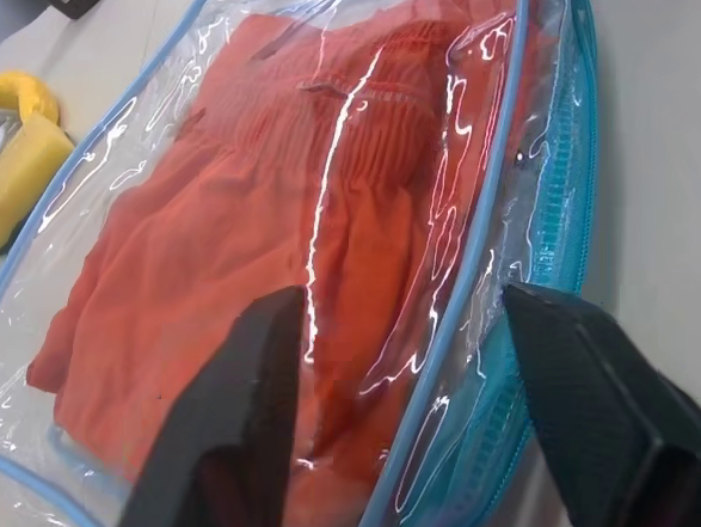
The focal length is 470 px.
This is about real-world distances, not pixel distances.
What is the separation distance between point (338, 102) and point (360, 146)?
0.02 metres

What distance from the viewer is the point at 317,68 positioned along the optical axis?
161 millimetres

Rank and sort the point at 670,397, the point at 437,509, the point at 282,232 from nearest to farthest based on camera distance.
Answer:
the point at 670,397
the point at 437,509
the point at 282,232

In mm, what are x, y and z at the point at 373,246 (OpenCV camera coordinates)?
(6, -4, 120)

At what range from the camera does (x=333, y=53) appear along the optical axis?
16.2 centimetres

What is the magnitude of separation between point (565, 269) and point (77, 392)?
15.2cm

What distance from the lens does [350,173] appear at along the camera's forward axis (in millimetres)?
133

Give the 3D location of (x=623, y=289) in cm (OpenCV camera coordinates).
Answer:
(7.4, 0.7, 12.6)

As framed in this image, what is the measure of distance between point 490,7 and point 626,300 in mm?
96

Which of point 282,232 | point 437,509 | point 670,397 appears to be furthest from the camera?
point 282,232

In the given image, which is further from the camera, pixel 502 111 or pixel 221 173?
pixel 221 173

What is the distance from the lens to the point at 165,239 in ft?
0.52

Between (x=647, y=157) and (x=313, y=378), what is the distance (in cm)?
12.0

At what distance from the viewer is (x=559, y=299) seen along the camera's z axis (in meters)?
0.08

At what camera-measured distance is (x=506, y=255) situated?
4.37 inches

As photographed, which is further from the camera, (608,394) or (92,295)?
(92,295)

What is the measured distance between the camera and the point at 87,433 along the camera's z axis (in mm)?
146

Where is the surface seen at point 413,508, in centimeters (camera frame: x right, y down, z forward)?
(1.3, 4.9, 9.2)

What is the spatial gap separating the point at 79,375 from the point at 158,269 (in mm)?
43

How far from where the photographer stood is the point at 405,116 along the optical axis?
0.448 ft

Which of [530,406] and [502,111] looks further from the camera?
[502,111]

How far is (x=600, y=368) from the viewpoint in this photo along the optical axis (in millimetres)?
66

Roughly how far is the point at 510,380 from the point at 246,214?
3.56 inches
